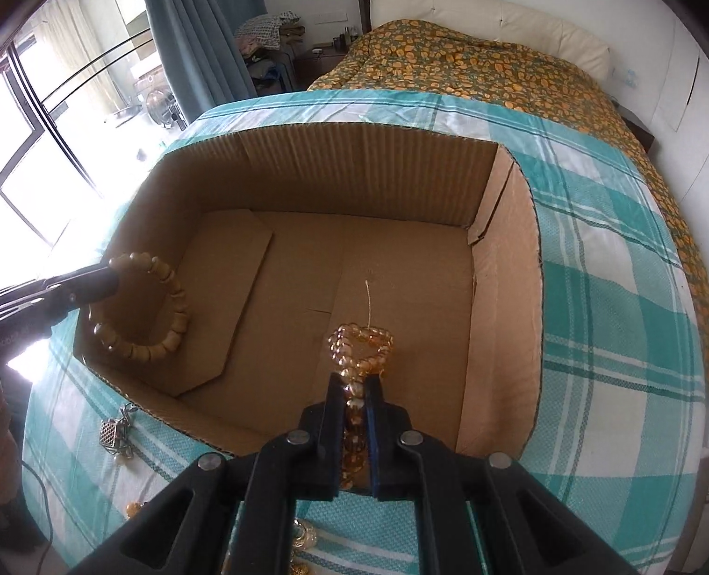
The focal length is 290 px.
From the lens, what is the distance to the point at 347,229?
0.802 ft

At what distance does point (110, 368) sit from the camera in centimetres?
16.4

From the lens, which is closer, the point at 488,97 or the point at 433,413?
the point at 433,413

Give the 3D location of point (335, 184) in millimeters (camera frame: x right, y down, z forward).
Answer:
(-15, -82, 219)

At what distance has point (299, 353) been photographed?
0.637 feet

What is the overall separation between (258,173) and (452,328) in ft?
0.65

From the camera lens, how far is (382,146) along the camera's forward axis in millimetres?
180

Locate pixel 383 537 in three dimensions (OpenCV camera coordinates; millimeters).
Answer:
(19, 157, 130)

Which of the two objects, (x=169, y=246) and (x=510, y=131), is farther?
(x=510, y=131)

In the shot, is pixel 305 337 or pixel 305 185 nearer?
pixel 305 337

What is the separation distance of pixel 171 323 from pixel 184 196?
0.13 metres

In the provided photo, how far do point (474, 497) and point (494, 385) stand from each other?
95 millimetres

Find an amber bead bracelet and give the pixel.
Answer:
[362, 344]

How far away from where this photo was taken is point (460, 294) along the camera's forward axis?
204mm

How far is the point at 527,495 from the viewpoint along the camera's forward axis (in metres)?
0.05

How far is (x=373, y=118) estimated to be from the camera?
35.3 centimetres

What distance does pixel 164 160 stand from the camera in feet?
0.66

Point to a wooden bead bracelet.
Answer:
(145,309)

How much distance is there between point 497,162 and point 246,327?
217mm
